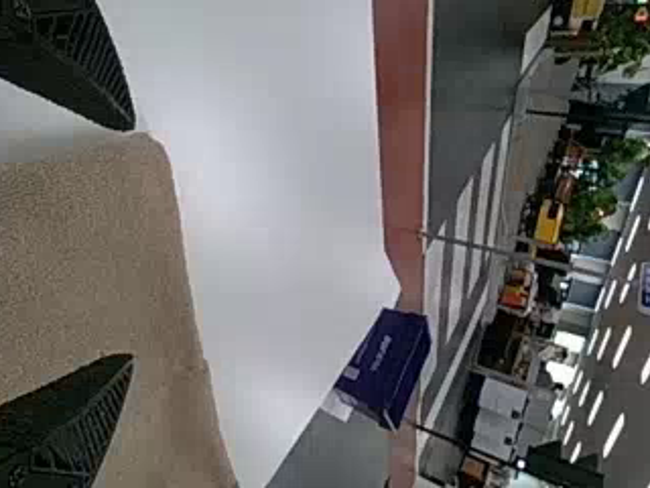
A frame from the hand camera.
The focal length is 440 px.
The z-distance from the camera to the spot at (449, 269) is 505.5 cm.
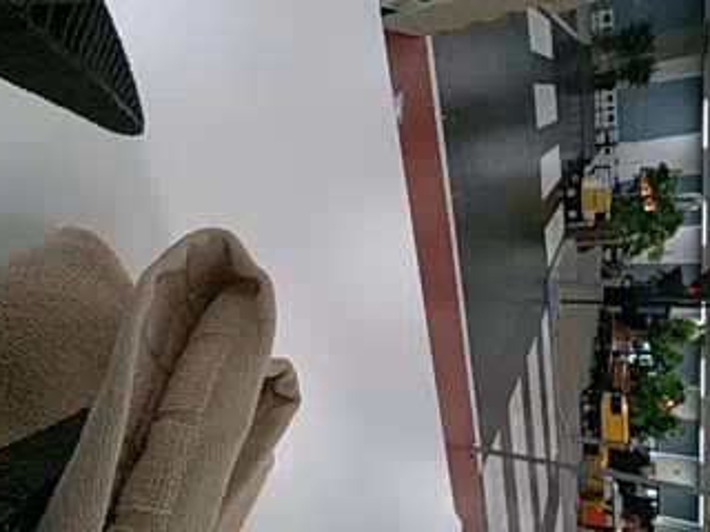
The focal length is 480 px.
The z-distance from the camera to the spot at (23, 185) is 22.7 cm.
